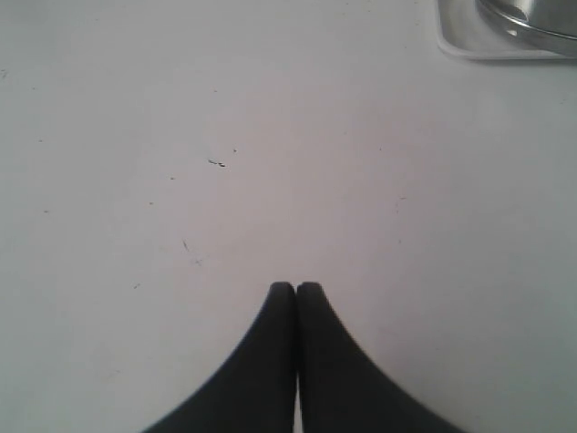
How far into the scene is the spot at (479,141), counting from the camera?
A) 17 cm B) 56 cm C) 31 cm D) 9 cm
C) 31 cm
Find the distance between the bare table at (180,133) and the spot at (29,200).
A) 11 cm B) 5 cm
A) 11 cm
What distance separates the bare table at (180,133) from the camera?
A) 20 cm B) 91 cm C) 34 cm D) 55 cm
C) 34 cm
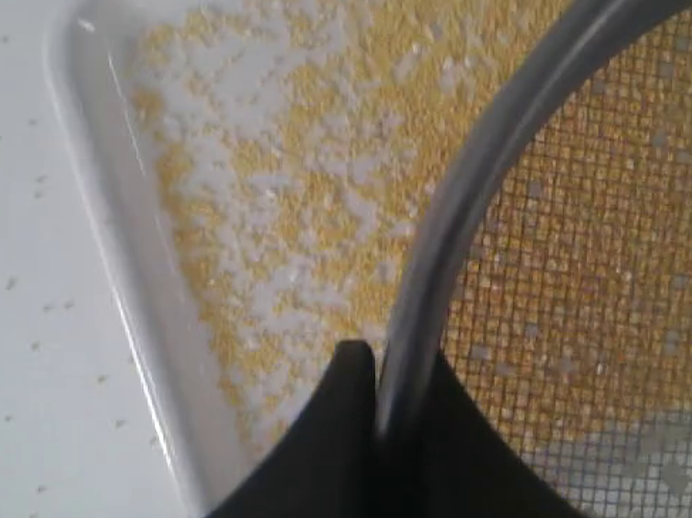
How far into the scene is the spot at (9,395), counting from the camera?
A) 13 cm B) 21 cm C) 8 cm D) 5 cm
B) 21 cm
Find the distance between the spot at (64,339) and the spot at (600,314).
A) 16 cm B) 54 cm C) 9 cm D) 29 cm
A) 16 cm
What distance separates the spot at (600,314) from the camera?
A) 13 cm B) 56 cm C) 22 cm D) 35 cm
C) 22 cm
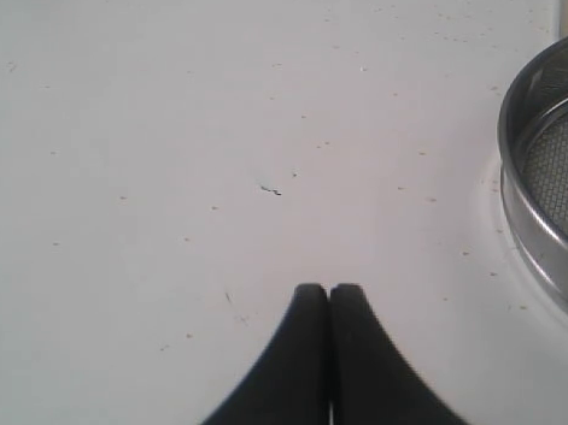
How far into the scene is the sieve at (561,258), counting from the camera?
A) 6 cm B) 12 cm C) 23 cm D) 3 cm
C) 23 cm
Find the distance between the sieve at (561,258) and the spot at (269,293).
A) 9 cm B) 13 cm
B) 13 cm
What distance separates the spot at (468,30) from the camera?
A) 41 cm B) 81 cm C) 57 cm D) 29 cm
A) 41 cm
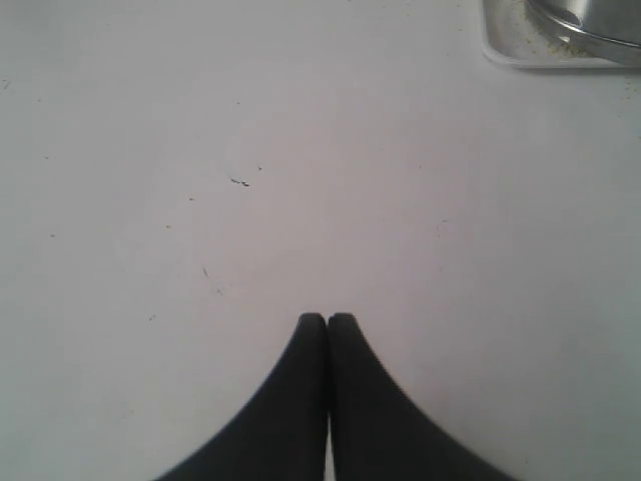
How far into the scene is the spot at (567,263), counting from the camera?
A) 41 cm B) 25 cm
B) 25 cm
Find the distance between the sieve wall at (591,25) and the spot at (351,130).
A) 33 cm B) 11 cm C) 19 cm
C) 19 cm
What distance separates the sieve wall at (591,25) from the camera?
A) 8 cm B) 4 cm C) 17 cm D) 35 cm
D) 35 cm
